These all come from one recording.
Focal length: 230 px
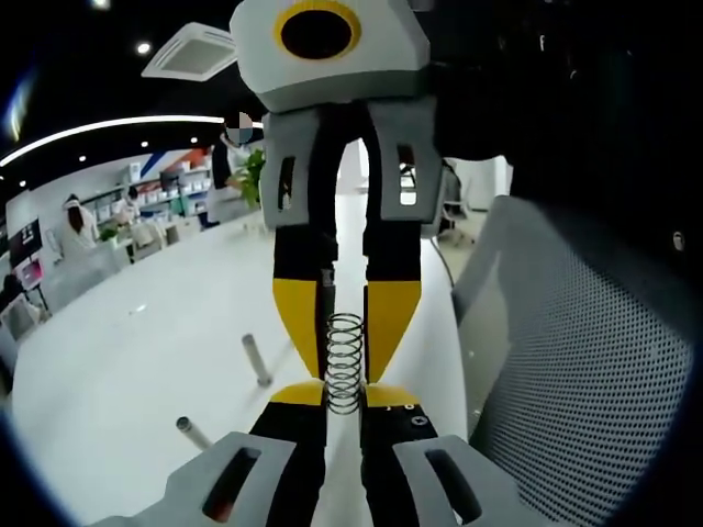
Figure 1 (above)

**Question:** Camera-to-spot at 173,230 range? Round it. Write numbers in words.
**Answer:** Ninety-two inches.

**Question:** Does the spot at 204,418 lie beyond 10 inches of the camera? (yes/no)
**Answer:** No.

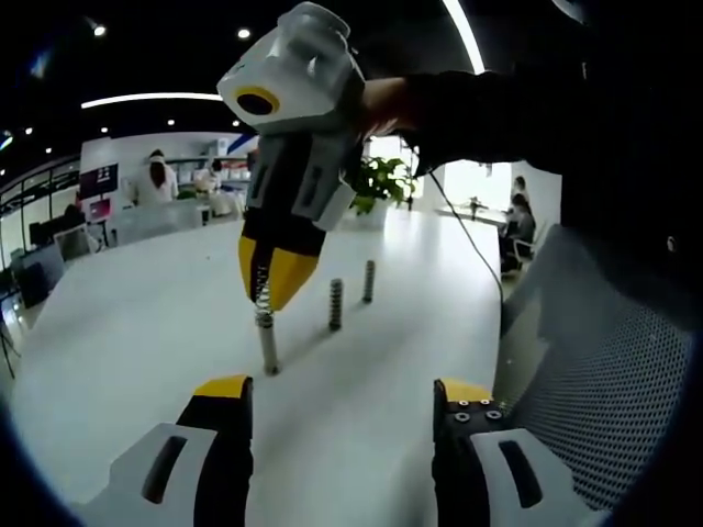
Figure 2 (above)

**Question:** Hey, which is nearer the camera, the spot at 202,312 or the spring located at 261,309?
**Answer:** The spring located at 261,309.

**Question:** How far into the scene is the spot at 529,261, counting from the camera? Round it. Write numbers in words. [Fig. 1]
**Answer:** Seven inches.

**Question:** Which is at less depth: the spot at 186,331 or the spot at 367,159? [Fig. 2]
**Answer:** The spot at 186,331.

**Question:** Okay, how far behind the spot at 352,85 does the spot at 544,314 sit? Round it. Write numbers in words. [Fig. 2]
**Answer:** Three inches.

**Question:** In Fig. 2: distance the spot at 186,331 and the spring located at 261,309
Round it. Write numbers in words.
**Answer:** Six inches.

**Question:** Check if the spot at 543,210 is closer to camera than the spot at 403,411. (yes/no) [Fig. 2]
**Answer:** No.

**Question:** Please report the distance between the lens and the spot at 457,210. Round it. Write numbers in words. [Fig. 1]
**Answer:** One hundred thirty inches.

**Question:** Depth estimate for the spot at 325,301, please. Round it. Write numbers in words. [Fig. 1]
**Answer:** Four inches.

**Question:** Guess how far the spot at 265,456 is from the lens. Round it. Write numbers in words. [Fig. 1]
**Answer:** Two inches.

